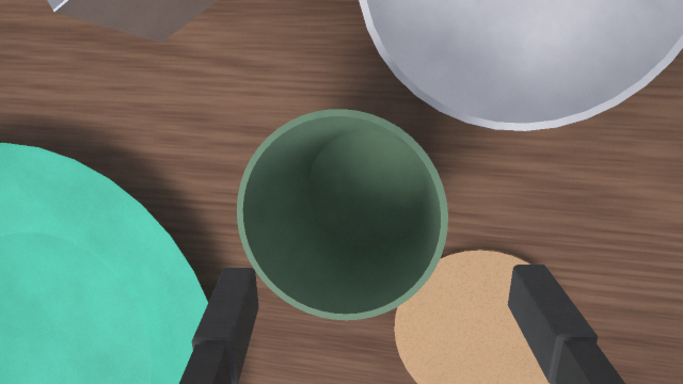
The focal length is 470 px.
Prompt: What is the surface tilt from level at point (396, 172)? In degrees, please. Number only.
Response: 0

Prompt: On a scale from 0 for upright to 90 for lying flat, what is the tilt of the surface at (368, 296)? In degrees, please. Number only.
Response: 3

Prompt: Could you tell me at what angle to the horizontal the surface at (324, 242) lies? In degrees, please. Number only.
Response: 83

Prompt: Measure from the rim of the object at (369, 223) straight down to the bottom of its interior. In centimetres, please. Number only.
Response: 6.9

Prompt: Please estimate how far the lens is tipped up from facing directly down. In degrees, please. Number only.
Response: 14

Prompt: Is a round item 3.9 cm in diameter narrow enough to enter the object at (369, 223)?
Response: Yes

